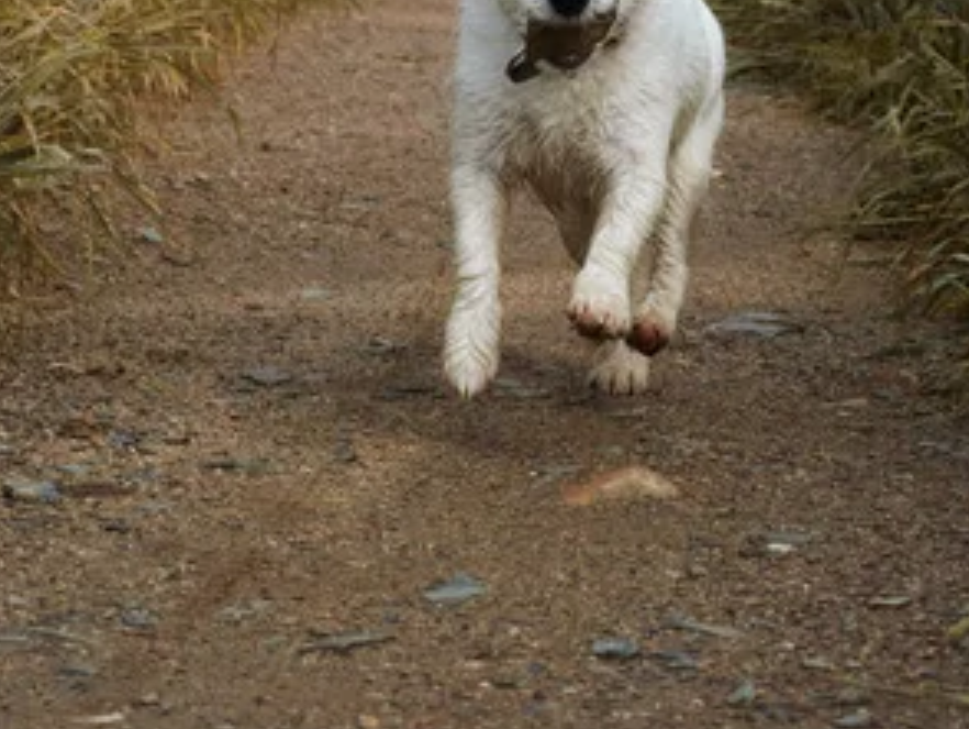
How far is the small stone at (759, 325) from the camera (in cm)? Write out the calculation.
Edge pixels: (706, 327), (802, 326)
Physical size ≈ 16.4 cm
Size in pixels = √((802 - 706)² + (327 - 326)²) = 96 px
Focal length ≈ 2910 px
Depth = focal length · physical size / size in pixels = 2910 · 16.4 / 96 = 497.1 cm
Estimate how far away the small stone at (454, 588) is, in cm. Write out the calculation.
Edge pixels: (424, 599), (484, 584)
Physical size ≈ 7.5 cm
Size in pixels = √((484 - 424)² + (599 - 584)²) = 62 px
Depth = focal length · physical size / size in pixels = 2910 · 7.5 / 62 = 352.0 cm
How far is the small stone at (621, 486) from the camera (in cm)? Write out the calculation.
Edge pixels: (563, 495), (677, 486)
Physical size ≈ 15.4 cm
Size in pixels = √((677 - 563)² + (495 - 486)²) = 114 px
Depth = focal length · physical size / size in pixels = 2910 · 15.4 / 114 = 393.1 cm
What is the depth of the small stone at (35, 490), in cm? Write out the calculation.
Edge pixels: (1, 491), (61, 493)
Physical size ≈ 8.0 cm
Size in pixels = √((61 - 1)² + (493 - 491)²) = 60 px
Depth = focal length · physical size / size in pixels = 2910 · 8.0 / 60 = 388.0 cm
